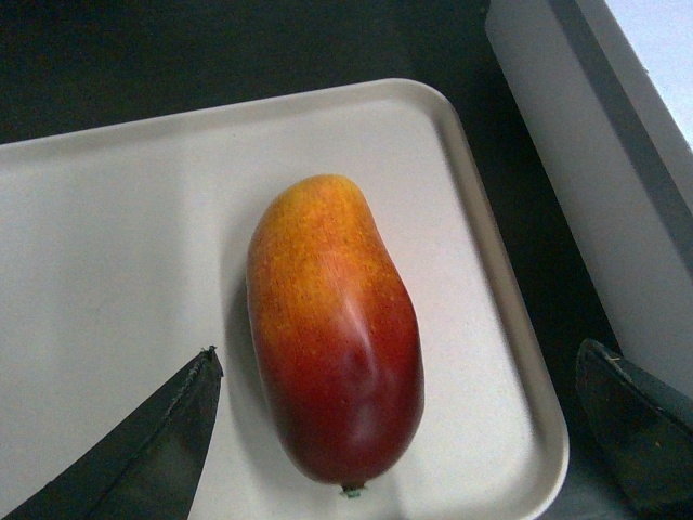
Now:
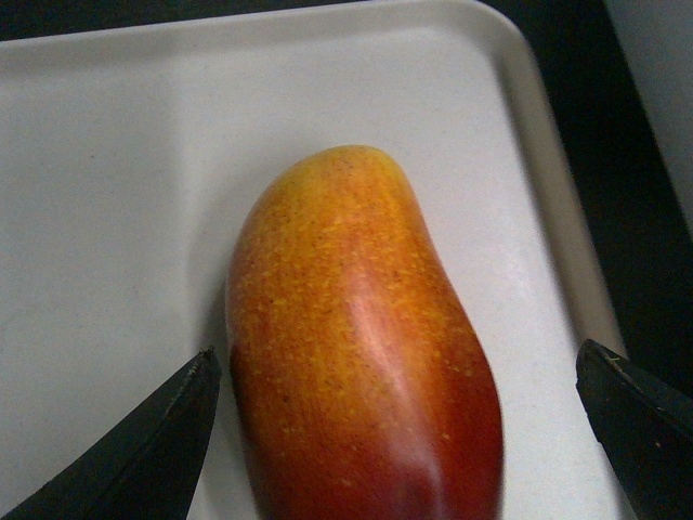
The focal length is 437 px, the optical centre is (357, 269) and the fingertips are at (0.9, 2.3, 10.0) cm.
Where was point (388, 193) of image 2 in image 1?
[344, 198]
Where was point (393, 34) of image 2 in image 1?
[361, 105]
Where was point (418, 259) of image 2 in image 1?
[362, 235]
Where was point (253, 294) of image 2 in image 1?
[262, 256]
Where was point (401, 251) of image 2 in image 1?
[350, 229]
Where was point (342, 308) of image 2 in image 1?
[312, 257]
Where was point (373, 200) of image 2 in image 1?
[334, 202]
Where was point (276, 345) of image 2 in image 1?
[274, 281]
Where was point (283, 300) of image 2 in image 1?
[278, 256]
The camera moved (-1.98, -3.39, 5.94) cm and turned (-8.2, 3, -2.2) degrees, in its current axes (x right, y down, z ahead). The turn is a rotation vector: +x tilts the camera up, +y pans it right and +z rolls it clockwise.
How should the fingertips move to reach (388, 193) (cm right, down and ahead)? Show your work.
Match in image 1: (344, 198)
Lens distortion: small
Corrected for the turn = (344, 198) rotated by (8.2, -3, 2.2) degrees = (324, 131)
Parallax in x = 324 − 388 = -64 px
Pixels from centre = 324 − 357 = -33 px
Depth = (focal length × move right − pixels from centre × move ahead) ÷ parallax = (437 × (-1.98) − (-33) × 5.94) ÷ (-64) = (-865.26 − (-196.02)) ÷ (-64) = -669.24 ÷ (-64) = 10.5 cm
Right of the camera = (x − centre x) × depth ÷ focal length = (388 − 357) × 10.5 ÷ 437 = 0.7 cm
Down from the camera = (y − centre y) × depth ÷ focal length = (193 − 269) × 10.5 ÷ 437 = -1.8 cm
From the fingertips = (right, down, depth) − fingertips = (0.7, -1.8, 10.5) − (0.9, 2.3, 10.0) = (-0.2, -4.1, 0.5) cm
Between the fingers? no
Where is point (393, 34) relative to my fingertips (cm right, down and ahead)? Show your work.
Match in image 1: (361, 105)
Lens distortion: small
Corrected for the turn = (361, 105) rotated by (8.2, -3, 2.2) degrees = (346, 29)
Parallax in x = 346 − 393 = -47 px
Pixels from centre = 346 − 357 = -11 px
Depth = (focal length × move right − pixels from centre × move ahead) ÷ parallax = (437 × (-1.98) − (-11) × 5.94) ÷ (-47) = (-865.26 − (-65.34)) ÷ (-47) = -799.92 ÷ (-47) = 17.0 cm
Right of the camera = (x − centre x) × depth ÷ focal length = (393 − 357) × 17.0 ÷ 437 = 1.4 cm
Down from the camera = (y − centre y) × depth ÷ focal length = (34 − 269) × 17.0 ÷ 437 = -9.1 cm
From the fingertips = (right, down, depth) − fingertips = (1.4, -9.1, 17.0) − (0.9, 2.3, 10.0) = (0.5, -11.4, 7.0) cm
Between the fingers? no
